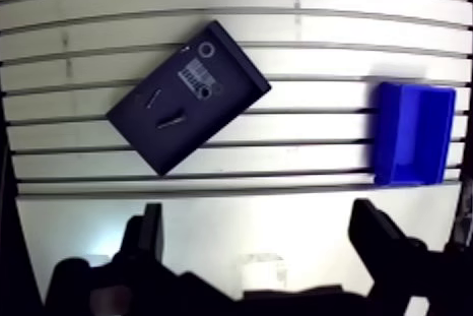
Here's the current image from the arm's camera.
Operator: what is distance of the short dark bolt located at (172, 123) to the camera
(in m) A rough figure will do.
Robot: Roughly 0.57 meters from the viewpoint.
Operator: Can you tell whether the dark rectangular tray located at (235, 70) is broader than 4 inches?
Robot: Yep.
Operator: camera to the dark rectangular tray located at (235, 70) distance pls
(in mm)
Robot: Roughly 551 millimeters from the viewpoint.
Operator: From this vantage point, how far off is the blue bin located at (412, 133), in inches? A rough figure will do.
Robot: 23 inches, roughly.
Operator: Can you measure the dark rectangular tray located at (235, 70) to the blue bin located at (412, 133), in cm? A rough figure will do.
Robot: About 32 centimeters.
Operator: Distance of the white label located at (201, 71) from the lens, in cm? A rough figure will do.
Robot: 55 centimeters from the camera.
